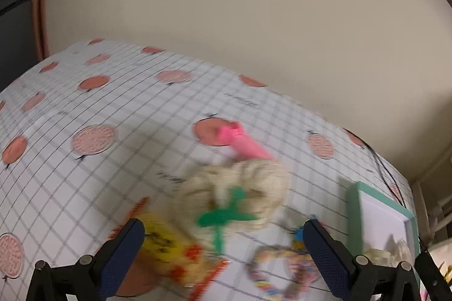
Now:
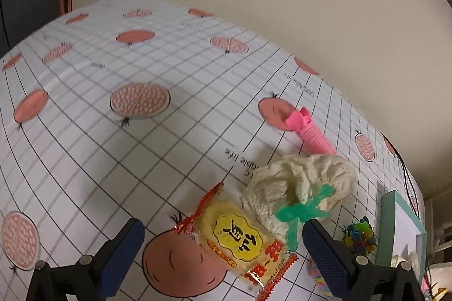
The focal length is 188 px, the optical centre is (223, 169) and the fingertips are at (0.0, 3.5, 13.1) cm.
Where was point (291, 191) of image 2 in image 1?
[209, 199]
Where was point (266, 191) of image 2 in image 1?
[188, 202]
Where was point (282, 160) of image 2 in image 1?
[200, 173]
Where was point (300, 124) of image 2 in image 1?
[229, 137]
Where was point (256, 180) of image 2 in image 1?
[180, 193]
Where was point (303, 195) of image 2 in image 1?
[219, 201]
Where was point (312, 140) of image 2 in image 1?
[245, 150]
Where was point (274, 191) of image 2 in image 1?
[195, 201]
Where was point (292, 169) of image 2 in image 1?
[209, 180]
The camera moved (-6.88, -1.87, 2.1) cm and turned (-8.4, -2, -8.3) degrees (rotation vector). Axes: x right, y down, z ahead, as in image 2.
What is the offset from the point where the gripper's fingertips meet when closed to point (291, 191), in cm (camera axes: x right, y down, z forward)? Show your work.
In image 1: (209, 199)
Lens distortion: small
Corrected for the turn = (209, 199) rotated by (8.4, 2, 8.3) degrees = (214, 169)
Shift in x = 214 - 291 = -77 px
Pixels from centre = 214 - 223 = -9 px
Depth = (focal length · move right - pixels from centre · move ahead) / shift = (188 · (-6.88) - (-9) · 2.1) / (-77) = (-1293.44 - (-18.9)) / (-77) = -1274.54 / (-77) = 16.6 cm
Right of the camera ≈ 6.3 cm
Down from the camera ≈ 2.0 cm
Offset = (right, down, depth) - fingertips = (6.3, 2.0, 16.6) - (0.0, 3.5, 13.1) = (6.3, -1.5, 3.5) cm
Between the fingers? no
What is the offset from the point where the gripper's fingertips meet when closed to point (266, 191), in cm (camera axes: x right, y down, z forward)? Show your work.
In image 1: (188, 202)
Lens distortion: small
Corrected for the turn = (188, 202) rotated by (8.4, 2, 8.3) degrees = (193, 169)
Shift in x = 193 - 266 = -73 px
Pixels from centre = 193 - 223 = -30 px
Depth = (focal length · move right - pixels from centre · move ahead) / shift = (188 · (-6.88) - (-30) · 2.1) / (-73) = (-1293.44 - (-63)) / (-73) = -1230.44 / (-73) = 16.9 cm
Right of the camera ≈ 4.0 cm
Down from the camera ≈ 2.0 cm
Offset = (right, down, depth) - fingertips = (4.0, 2.0, 16.9) - (0.0, 3.5, 13.1) = (4.0, -1.5, 3.8) cm
Between the fingers? no
